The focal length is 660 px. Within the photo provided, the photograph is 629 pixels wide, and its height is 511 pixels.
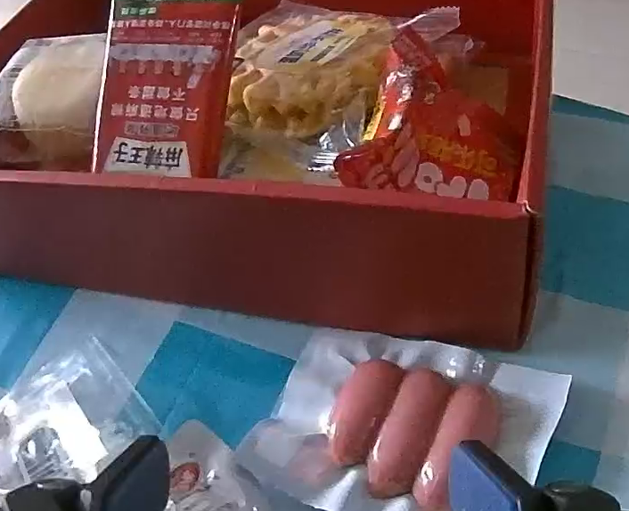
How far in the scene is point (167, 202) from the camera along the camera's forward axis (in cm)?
21.3

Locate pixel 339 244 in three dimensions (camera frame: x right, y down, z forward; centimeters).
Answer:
(0.8, -0.3, 20.4)

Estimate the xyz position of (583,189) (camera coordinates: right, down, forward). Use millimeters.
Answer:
(114, -29, 267)

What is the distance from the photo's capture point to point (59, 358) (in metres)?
0.26

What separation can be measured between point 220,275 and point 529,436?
0.12 m

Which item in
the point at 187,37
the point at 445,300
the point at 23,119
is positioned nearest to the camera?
the point at 445,300

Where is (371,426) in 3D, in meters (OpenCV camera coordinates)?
(0.018, 0.054, 0.205)

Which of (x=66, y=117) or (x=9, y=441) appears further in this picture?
(x=66, y=117)

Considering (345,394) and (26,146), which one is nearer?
(345,394)

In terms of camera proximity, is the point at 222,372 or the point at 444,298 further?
the point at 222,372

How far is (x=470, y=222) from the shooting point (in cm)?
18.0

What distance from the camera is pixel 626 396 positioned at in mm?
205

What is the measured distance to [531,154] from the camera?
0.610ft

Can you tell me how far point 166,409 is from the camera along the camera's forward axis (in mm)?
237

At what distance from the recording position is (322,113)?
10.21 inches

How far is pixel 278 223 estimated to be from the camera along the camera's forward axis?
0.20 m

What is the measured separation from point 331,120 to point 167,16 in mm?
81

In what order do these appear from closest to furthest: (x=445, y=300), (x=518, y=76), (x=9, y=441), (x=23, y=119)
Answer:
(x=445, y=300) < (x=9, y=441) < (x=23, y=119) < (x=518, y=76)

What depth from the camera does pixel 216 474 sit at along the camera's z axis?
0.681 ft

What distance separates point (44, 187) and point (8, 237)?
0.05 metres

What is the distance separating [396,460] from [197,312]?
105mm

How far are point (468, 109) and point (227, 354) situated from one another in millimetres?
133
